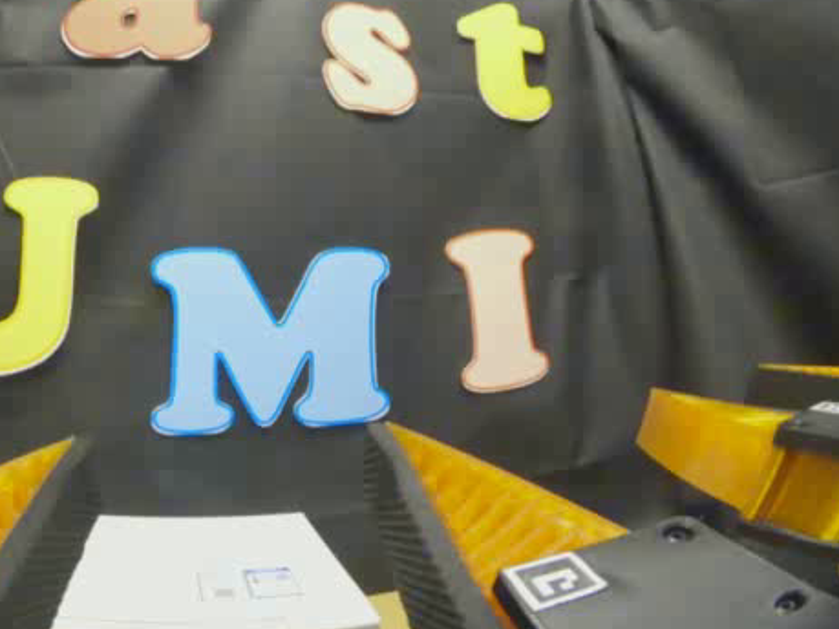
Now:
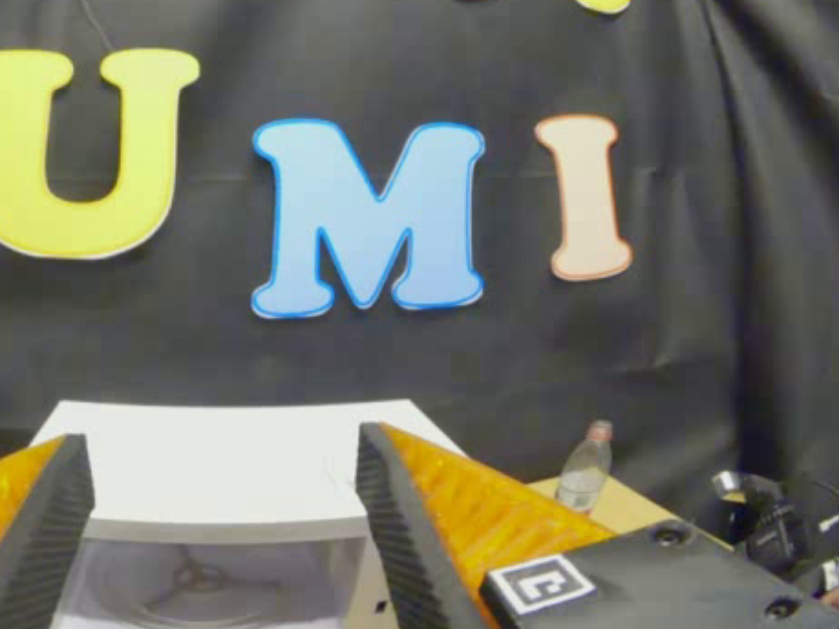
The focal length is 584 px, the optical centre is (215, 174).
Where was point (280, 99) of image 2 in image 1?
[179, 228]
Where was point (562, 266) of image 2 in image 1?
[472, 379]
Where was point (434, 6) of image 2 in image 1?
[341, 127]
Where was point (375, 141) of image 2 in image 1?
[275, 268]
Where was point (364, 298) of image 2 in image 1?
[265, 417]
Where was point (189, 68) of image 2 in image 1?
[88, 198]
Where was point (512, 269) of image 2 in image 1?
[419, 385]
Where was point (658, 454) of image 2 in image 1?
hidden
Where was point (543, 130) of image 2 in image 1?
[454, 248]
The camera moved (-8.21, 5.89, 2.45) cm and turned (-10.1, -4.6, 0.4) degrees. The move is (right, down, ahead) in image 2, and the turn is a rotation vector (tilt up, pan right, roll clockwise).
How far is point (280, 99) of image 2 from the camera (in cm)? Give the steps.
Same point in image 1: (179, 228)
Lens distortion: too large to triangulate
Estimated depth ≈ 87.5 cm
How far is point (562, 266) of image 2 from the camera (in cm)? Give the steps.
Same point in image 1: (472, 379)
Lens distortion: too large to triangulate
Estimated depth ≈ 84.9 cm
